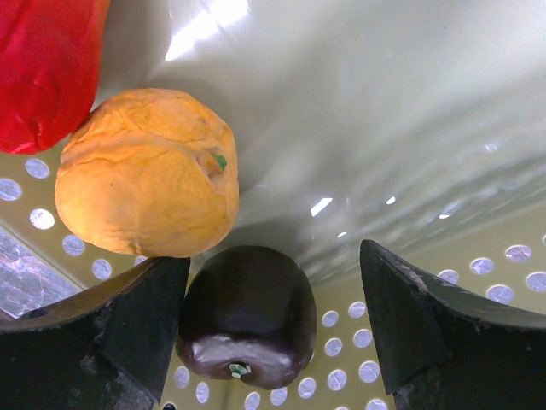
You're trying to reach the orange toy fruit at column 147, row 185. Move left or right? Left
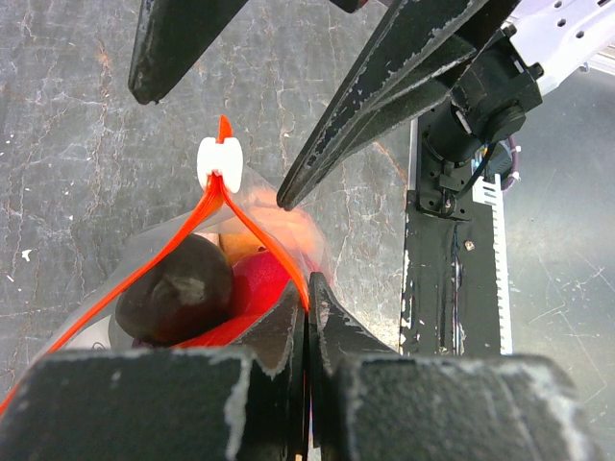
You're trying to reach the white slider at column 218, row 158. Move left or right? Left
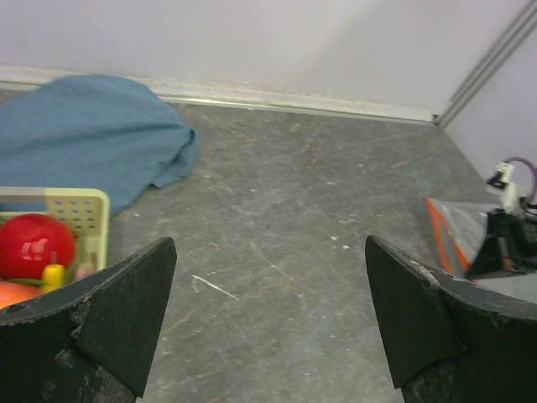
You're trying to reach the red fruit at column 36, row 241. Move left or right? Left
